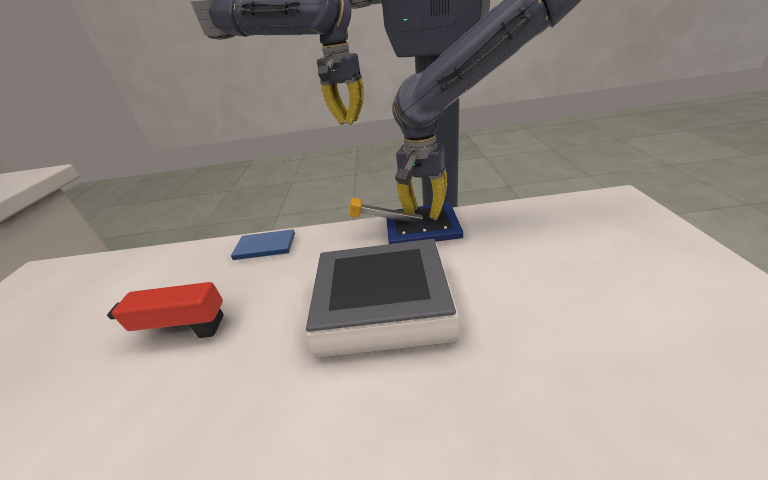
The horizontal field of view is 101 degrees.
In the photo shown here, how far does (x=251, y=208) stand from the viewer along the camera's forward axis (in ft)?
8.674

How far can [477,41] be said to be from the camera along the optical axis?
50.6 centimetres

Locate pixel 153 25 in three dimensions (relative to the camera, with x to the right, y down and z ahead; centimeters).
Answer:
(-261.6, -243.5, 360.5)

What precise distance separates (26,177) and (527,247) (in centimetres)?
179.0

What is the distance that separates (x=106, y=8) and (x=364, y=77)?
290.0cm

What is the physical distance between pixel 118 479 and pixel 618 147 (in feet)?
11.455

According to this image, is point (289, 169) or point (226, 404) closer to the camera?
point (226, 404)

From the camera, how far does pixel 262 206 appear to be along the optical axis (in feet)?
8.692

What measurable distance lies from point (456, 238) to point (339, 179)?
7.739ft

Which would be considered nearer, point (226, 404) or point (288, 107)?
point (226, 404)

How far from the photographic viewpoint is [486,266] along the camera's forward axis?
1.971 ft

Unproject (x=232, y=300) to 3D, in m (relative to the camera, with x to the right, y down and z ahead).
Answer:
(-0.291, 0.116, 0.610)

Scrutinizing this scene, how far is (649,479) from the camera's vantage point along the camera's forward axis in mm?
320

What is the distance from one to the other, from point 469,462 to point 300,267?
0.456m

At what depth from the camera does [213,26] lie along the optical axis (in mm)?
811

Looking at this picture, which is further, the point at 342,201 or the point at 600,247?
the point at 342,201

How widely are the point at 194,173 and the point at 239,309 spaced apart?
3.541 m

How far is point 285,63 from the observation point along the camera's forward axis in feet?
12.733

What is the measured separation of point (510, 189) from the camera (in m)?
2.379

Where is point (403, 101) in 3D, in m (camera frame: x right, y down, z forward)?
(0.034, -0.245, 0.561)

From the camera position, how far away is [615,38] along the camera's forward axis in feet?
12.738

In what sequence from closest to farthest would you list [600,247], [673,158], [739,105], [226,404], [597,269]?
1. [226,404]
2. [597,269]
3. [600,247]
4. [673,158]
5. [739,105]

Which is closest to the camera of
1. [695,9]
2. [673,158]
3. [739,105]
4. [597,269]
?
[597,269]
